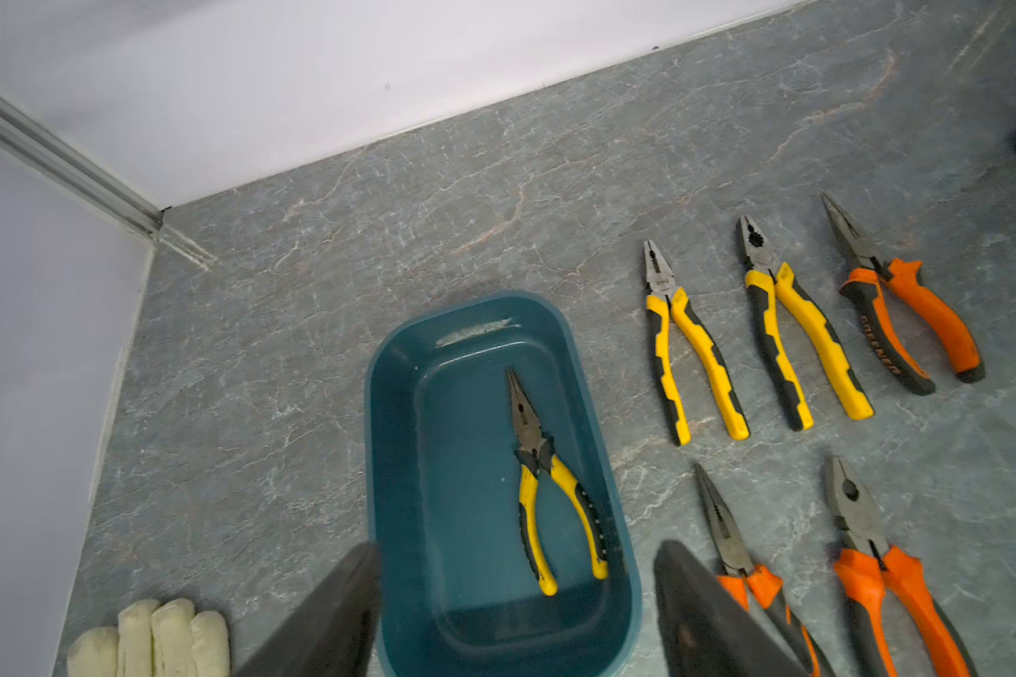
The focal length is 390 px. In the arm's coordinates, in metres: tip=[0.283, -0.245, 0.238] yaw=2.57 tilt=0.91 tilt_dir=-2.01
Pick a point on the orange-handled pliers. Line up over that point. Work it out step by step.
Orange-handled pliers: at (872, 567)
Going straight down, the gripper lands at: (558, 542)
Gap right in the picture: about 0.195 m
Gap up in the picture: about -0.013 m
Picture right, in the arm's axes = (cos(yaw), sin(yaw)) = (cos(2.57), sin(2.57)) = (-0.841, 0.541)
Picture up, in the arm's axes = (-sin(yaw), cos(yaw)) = (-0.541, -0.841)
Move = gap right * picture right + gap up * picture up = 0.195 * (-0.841, 0.541) + (-0.013) * (-0.541, -0.841) = (-0.157, 0.116) m
Target = tip + move = (0.283, -0.245) + (-0.157, 0.116) = (0.126, -0.129) m
Distance to move = sqrt((-0.157)^2 + 0.116^2) = 0.195 m
Lined up already (within 0.02 m)? 0.195 >= 0.02, so no
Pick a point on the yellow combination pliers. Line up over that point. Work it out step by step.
Yellow combination pliers: at (667, 300)
Going straight down, the gripper lands at: (558, 542)
Gap right in the picture: about 0.105 m
Gap up in the picture: about 0.177 m
Picture right, in the arm's axes = (cos(yaw), sin(yaw)) = (cos(2.57), sin(2.57)) = (-0.841, 0.541)
Picture up, in the arm's axes = (-sin(yaw), cos(yaw)) = (-0.541, -0.841)
Move = gap right * picture right + gap up * picture up = 0.105 * (-0.841, 0.541) + 0.177 * (-0.541, -0.841) = (-0.184, -0.092) m
Target = tip + move = (0.283, -0.245) + (-0.184, -0.092) = (0.099, -0.337) m
Distance to move = sqrt((-0.184)^2 + (-0.092)^2) = 0.206 m
Lined up already (within 0.02 m)? 0.206 >= 0.02, so no
